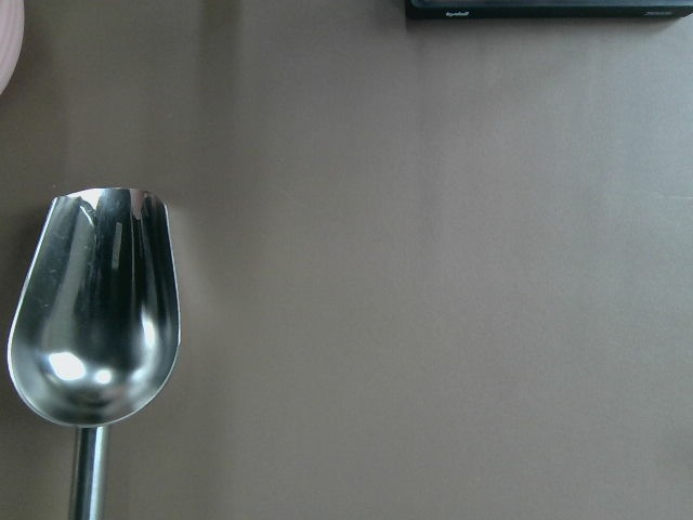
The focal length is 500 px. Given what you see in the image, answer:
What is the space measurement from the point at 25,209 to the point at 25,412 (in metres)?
0.13

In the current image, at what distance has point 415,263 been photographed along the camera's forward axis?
347 mm

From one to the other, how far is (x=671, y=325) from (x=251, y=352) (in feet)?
0.98

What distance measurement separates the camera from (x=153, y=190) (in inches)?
13.08

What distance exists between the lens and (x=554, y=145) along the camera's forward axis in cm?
35.5

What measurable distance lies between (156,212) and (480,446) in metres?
0.27

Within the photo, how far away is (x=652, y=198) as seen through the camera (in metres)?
0.36

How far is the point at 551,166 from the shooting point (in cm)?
35.5

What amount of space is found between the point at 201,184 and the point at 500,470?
285 mm

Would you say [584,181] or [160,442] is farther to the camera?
[584,181]

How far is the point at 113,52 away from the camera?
0.33 metres

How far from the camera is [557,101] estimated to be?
0.35 meters

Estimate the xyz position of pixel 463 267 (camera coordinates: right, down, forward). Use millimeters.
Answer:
(81, 6, 349)

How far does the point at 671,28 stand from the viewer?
362mm

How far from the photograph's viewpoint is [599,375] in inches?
14.03

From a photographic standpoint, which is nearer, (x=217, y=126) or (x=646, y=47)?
(x=217, y=126)

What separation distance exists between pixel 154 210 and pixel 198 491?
18.8 cm

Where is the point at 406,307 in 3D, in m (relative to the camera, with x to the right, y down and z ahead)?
(0.041, 0.034, 0.346)

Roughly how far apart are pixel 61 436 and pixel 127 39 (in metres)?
0.26

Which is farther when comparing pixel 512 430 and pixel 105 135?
pixel 512 430

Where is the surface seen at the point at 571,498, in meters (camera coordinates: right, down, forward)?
(0.158, 0.170, 0.354)
